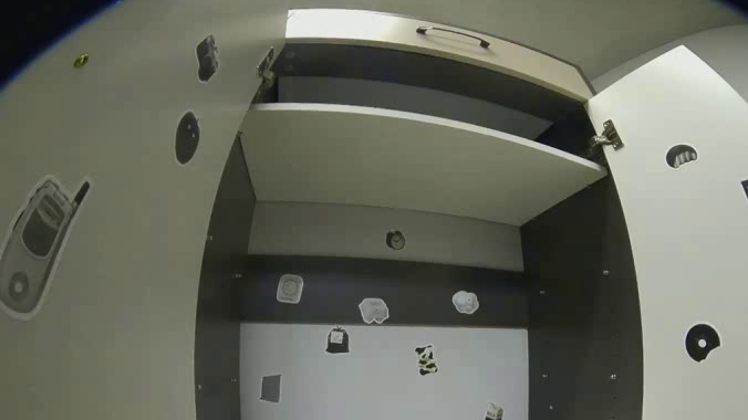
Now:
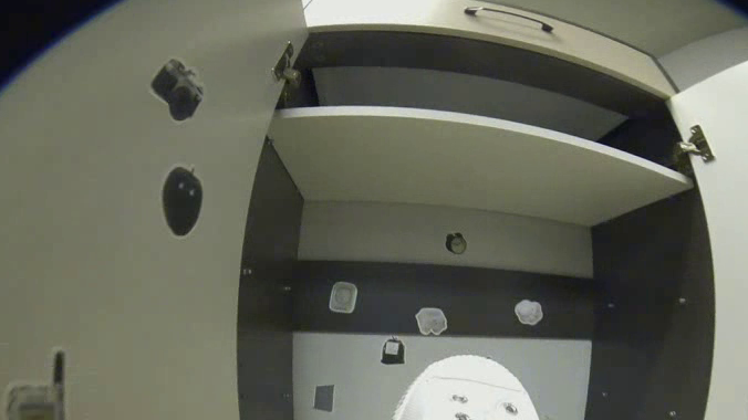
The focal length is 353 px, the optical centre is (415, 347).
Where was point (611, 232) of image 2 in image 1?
[537, 226]
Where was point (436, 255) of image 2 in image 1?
[377, 251]
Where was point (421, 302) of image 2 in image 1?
[363, 293]
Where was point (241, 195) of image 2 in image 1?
[221, 160]
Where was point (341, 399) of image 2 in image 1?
[287, 389]
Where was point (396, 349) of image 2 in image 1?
[341, 338]
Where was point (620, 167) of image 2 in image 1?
[544, 159]
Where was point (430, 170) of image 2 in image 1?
[375, 168]
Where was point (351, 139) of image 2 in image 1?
[309, 135]
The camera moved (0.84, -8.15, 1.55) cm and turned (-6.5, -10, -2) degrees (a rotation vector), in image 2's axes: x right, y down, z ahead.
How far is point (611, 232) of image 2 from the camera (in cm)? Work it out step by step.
Match in image 1: (537, 226)
Lens distortion: too large to triangulate
Estimated depth: about 46.4 cm
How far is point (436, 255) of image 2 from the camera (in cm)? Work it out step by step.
Match in image 1: (377, 251)
Lens distortion: too large to triangulate
Estimated depth: about 49.5 cm
